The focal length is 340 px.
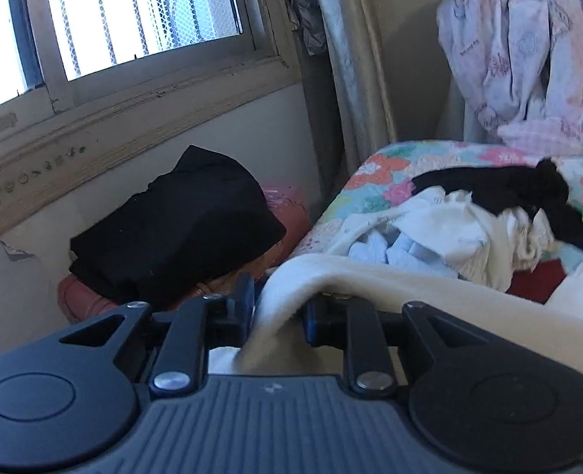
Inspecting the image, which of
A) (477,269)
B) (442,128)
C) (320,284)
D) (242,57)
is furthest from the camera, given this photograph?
(442,128)

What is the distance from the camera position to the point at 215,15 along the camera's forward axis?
0.95 metres

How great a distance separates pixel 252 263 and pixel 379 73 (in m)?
0.89

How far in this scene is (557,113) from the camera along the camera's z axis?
2.112 feet

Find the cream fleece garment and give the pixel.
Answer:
(428, 298)

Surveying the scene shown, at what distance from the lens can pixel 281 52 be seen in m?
1.03

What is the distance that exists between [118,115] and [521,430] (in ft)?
2.41

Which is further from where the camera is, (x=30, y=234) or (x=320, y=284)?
(x=30, y=234)

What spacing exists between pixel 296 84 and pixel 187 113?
0.51 meters

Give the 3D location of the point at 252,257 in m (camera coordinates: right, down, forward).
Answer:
(-0.055, 0.029, 0.485)

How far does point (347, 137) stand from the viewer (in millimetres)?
1126

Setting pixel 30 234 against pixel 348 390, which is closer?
pixel 348 390

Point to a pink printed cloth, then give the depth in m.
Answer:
(544,39), 0.608 m

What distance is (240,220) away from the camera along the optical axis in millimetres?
472

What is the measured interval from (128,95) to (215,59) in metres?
0.34

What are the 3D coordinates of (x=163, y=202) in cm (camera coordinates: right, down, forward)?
(-20.2, -5.3, 51.7)

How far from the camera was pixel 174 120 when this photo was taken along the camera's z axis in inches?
28.51

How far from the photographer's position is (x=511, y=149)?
725mm

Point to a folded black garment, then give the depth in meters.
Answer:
(179, 228), 0.443 meters

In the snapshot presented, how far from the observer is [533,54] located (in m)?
0.66
